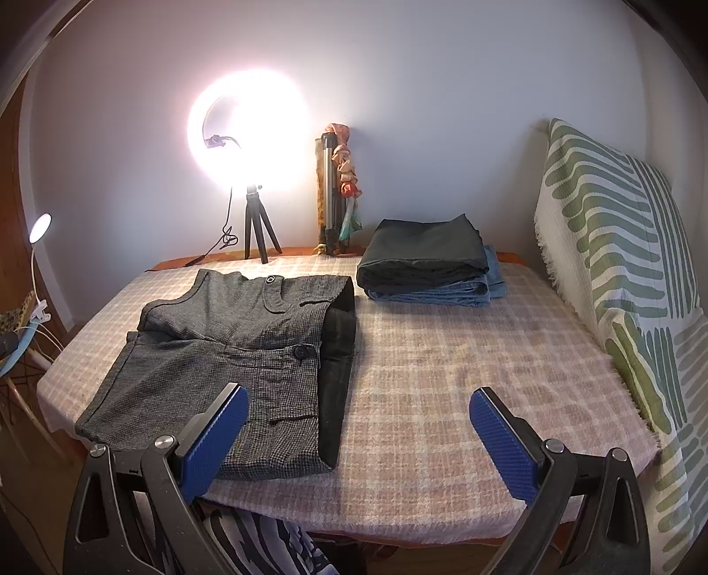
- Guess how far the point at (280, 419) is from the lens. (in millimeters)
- It's 268 millimeters away.
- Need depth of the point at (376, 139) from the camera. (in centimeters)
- The camera is 55.6 centimeters from the point at (376, 139).
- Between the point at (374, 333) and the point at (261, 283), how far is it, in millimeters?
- They're about 246 millimeters apart.
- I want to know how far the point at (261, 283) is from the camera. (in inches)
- Roughly 20.0 inches.
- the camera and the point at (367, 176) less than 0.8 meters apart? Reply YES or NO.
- YES
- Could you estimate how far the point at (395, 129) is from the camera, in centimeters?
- It's 54.0 centimeters away.
